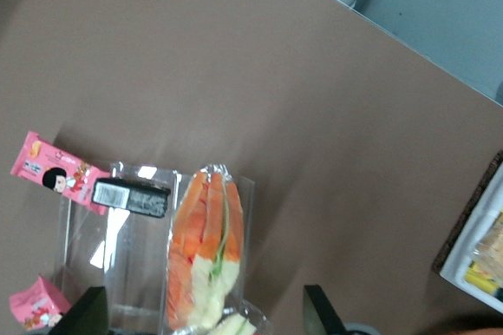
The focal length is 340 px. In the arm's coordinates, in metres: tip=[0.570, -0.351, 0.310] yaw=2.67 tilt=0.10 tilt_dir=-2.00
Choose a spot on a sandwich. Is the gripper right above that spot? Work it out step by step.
Sandwich: pixel (209, 252)
Spot straight below the gripper: (215, 254)
Offset right in the picture ≈ -0.004 m
Offset up in the picture ≈ 0.000 m
Picture right, in the arm's axes = (cos(yaw), sin(yaw)) = (cos(2.67), sin(2.67)) = (-0.891, 0.454)
Picture up, in the arm's axes = (-sin(yaw), cos(yaw)) = (-0.454, -0.891)
Move = offset right × picture right + offset up × picture up = -0.004 × (-0.891, 0.454) + 0.000 × (-0.454, -0.891) = (0.004, -0.002) m
New position = tip + move = (0.570, -0.351) + (0.004, -0.002) = (0.574, -0.353) m
Distance to move = √(0.004² + (-0.002)²) = 0.004 m
Lined up (within 0.02 m)? 0.004 < 0.02, so yes
